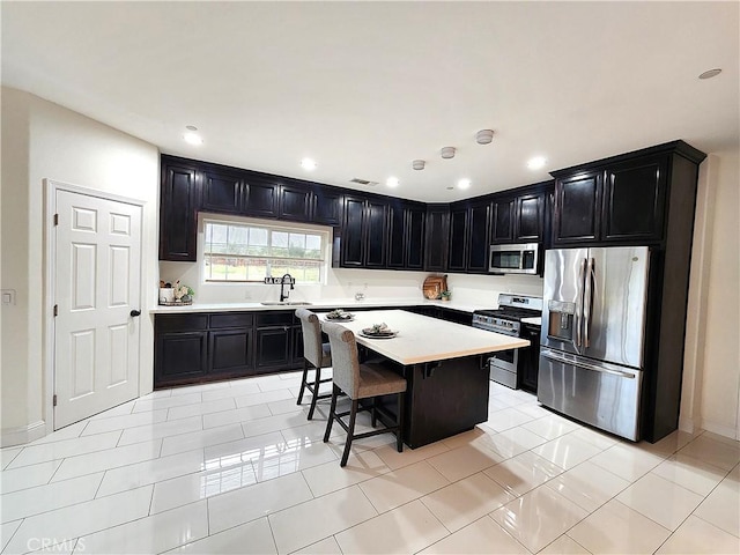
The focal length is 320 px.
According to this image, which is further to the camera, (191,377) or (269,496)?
(191,377)

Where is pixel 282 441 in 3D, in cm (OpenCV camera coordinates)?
(-71, 133, 260)

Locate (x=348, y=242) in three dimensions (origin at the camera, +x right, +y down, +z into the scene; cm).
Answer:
(-33, -54, 488)

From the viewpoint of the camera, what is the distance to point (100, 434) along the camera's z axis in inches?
102

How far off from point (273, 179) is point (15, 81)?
2334 mm

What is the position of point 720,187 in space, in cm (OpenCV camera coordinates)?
(323, -83, 294)

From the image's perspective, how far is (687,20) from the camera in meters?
1.42

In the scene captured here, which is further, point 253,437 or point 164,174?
point 164,174

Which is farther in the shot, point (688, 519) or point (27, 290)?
point (27, 290)

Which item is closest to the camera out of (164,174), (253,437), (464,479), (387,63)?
(387,63)

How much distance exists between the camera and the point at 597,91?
2.00 metres

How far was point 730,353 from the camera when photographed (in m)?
2.90

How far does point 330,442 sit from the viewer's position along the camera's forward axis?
2.60m

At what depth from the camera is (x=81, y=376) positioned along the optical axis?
2801mm

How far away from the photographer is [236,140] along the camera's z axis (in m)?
3.09

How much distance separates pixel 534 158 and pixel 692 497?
292 cm

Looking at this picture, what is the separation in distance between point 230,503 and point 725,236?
14.9 feet

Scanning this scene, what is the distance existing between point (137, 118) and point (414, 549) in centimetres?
368

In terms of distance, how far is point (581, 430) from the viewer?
9.87 ft

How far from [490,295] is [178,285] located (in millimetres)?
4442

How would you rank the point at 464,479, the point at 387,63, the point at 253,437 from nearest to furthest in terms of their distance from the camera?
the point at 387,63
the point at 464,479
the point at 253,437

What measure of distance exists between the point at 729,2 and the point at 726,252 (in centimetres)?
254

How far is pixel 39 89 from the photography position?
2.32m
